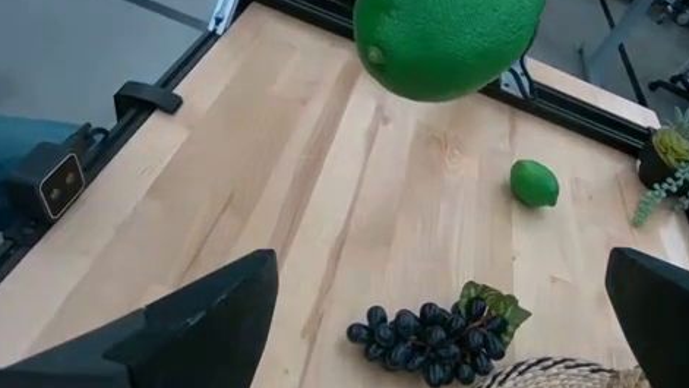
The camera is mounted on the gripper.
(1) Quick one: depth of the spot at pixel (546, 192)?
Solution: 543 millimetres
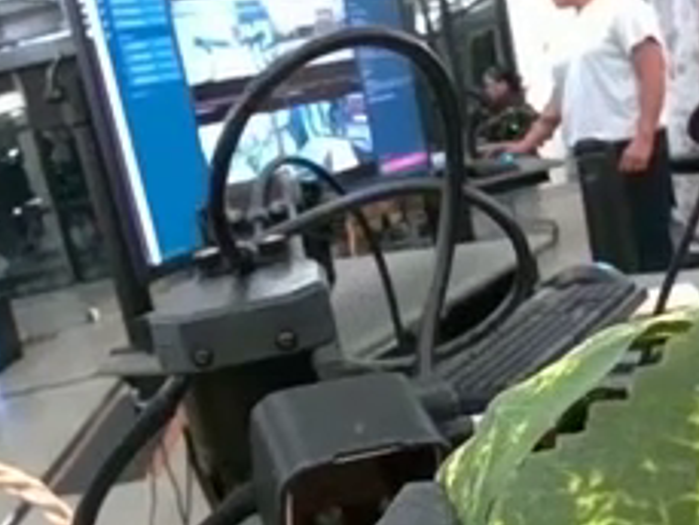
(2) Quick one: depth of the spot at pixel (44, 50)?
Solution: 5694 millimetres
